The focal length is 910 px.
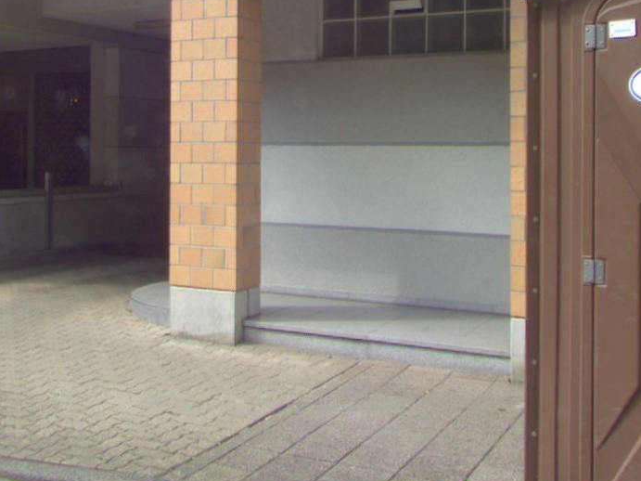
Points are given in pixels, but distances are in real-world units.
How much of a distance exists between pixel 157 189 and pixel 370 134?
6.58 m

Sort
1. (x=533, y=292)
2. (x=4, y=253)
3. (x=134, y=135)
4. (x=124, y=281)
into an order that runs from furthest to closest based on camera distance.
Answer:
(x=134, y=135) → (x=4, y=253) → (x=124, y=281) → (x=533, y=292)

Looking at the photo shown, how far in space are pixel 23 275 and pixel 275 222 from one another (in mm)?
3172

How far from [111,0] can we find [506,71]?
17.8ft

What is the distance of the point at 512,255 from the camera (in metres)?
7.24

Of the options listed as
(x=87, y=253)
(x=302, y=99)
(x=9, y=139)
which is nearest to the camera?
(x=302, y=99)

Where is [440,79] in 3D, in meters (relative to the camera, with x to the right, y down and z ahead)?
(0.95, -1.25, 7.35)

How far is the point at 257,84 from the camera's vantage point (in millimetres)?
6900

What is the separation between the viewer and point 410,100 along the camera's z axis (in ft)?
24.5

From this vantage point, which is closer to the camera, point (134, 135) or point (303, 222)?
point (303, 222)

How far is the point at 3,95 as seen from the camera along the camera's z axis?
54.1 feet

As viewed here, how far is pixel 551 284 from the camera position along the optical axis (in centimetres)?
581

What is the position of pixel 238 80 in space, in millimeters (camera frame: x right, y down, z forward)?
(-608, -1138, 6655)

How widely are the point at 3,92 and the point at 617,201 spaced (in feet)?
49.8

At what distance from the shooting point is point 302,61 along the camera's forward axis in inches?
309

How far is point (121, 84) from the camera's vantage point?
12.6m

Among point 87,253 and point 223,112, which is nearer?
point 223,112

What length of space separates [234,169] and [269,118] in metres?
1.40

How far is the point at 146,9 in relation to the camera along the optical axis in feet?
34.6

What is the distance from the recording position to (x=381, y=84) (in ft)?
24.8

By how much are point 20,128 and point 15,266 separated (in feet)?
25.1

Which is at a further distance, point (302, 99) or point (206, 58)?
point (302, 99)

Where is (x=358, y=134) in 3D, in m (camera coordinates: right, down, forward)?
(0.31, -0.86, 7.68)
